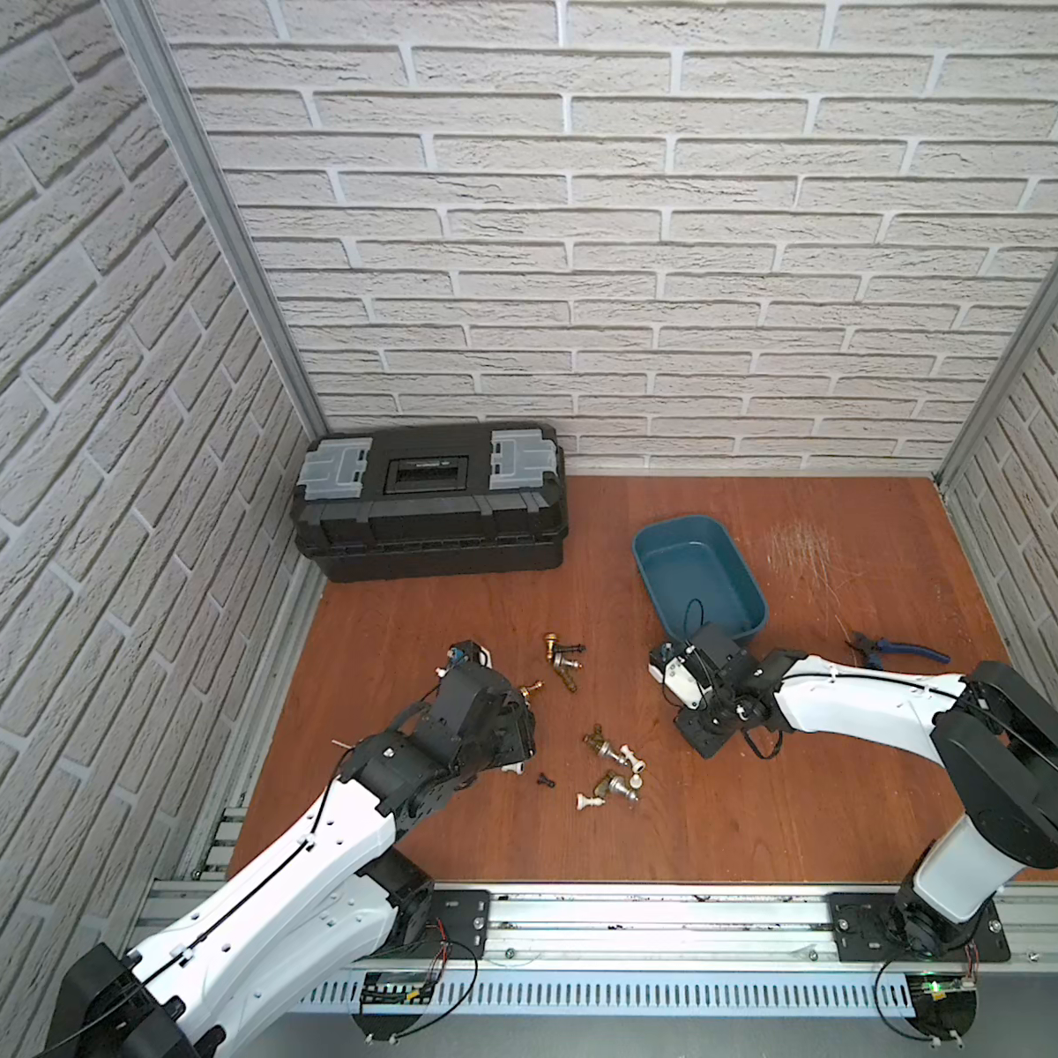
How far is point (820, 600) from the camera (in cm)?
105.2
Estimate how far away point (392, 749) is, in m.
0.575
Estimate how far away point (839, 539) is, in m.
1.130
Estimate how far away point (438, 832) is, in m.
0.826
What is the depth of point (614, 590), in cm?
106.5
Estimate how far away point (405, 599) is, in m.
1.046
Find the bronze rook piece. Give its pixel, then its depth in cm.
(600, 789), 84.8 cm
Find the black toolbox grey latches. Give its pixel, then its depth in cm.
(458, 496), 95.5 cm
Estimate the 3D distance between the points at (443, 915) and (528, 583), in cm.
49.0
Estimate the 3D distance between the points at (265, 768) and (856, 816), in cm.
80.1
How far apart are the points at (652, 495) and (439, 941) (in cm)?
77.0
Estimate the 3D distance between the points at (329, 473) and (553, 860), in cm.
64.2
